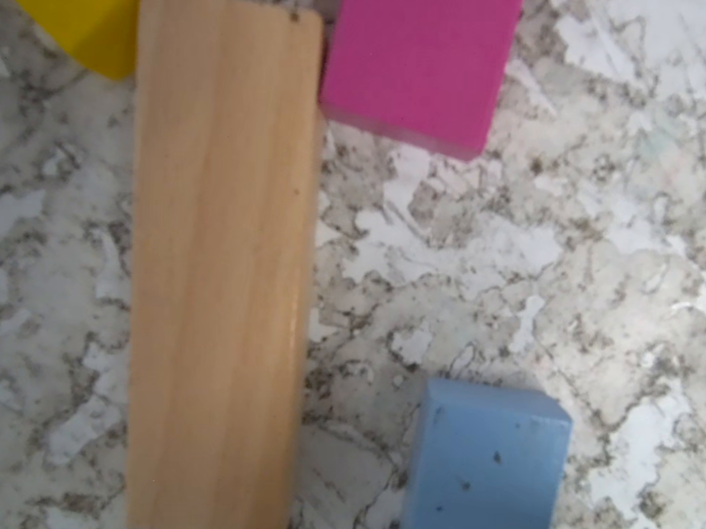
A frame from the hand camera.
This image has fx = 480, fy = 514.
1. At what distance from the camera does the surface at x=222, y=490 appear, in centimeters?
9.4 cm
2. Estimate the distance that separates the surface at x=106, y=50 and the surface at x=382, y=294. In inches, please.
2.5 in
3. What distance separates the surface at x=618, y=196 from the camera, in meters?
0.097 m
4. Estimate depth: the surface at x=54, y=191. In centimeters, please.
10.6 cm
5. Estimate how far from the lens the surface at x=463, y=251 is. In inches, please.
4.0 in
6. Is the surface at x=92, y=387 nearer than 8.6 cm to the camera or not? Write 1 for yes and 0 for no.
0
